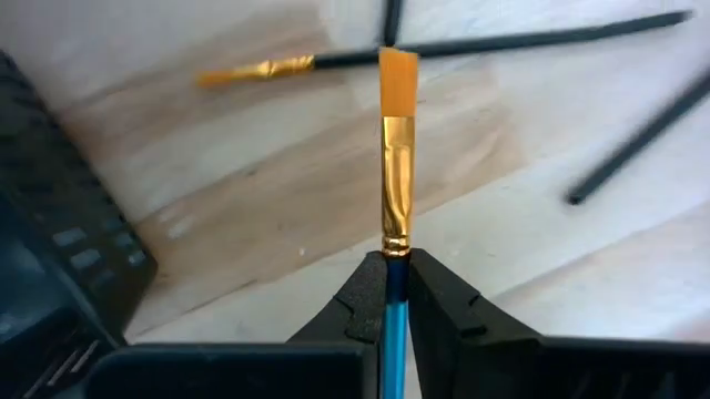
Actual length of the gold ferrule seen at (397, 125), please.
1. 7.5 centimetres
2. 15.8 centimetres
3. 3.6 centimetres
3

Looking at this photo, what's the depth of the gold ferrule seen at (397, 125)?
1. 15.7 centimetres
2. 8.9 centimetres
2

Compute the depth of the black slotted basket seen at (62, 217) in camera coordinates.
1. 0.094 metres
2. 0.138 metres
1

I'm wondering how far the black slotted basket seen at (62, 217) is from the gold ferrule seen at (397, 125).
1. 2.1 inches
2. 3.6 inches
2

